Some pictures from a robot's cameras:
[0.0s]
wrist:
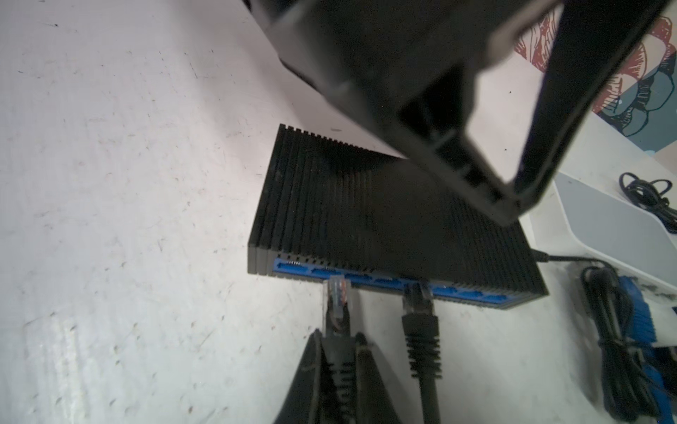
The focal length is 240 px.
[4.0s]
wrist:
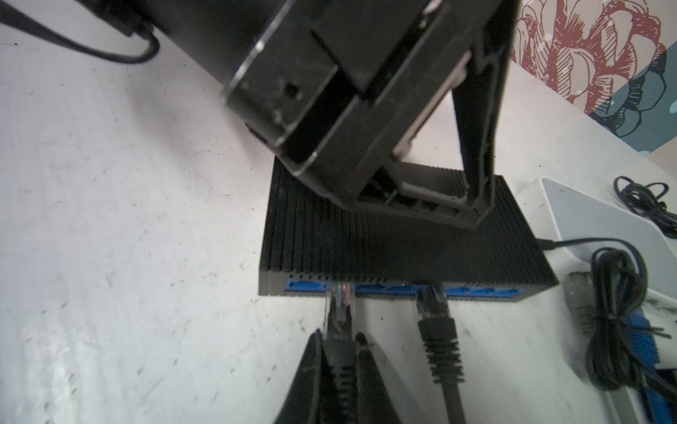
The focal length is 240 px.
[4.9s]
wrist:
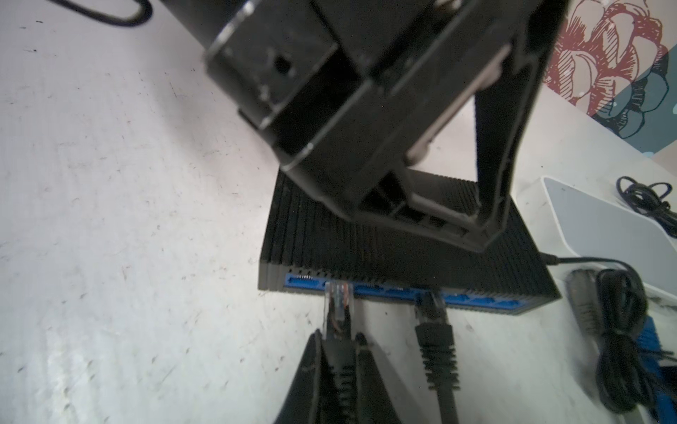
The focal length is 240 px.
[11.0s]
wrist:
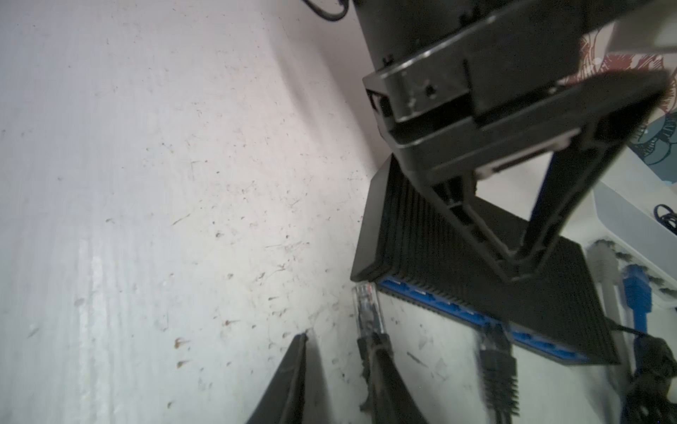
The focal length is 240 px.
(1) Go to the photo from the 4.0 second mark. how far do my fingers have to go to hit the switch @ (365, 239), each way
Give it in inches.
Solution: Right by 0.6 inches / up by 1.1 inches / forward by 1.1 inches
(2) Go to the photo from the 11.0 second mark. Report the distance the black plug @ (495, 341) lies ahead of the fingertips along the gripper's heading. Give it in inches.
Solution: About 0.6 inches
